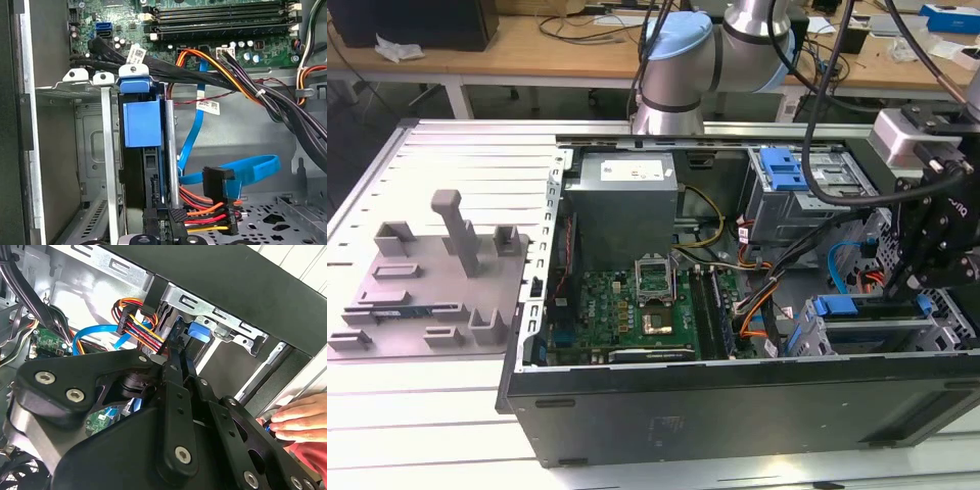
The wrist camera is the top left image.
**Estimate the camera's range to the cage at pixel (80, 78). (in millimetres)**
160 mm

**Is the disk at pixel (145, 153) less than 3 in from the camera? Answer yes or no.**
No

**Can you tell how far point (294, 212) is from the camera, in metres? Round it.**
0.27 m

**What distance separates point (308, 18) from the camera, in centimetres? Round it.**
31 cm

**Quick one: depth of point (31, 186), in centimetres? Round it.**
15 cm

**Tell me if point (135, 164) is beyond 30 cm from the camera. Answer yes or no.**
No

